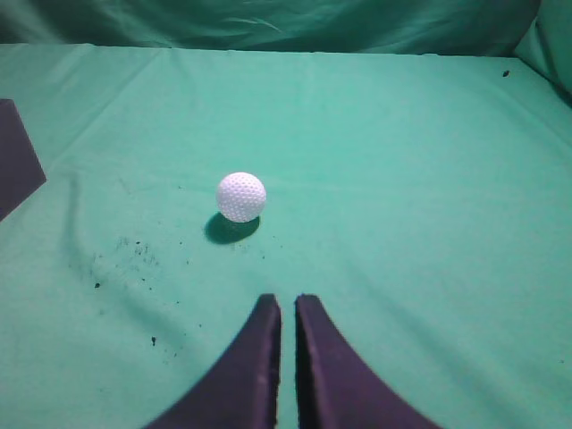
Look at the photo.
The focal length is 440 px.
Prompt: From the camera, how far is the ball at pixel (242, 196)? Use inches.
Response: About 12.9in.

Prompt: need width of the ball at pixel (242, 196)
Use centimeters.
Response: About 3.7cm.

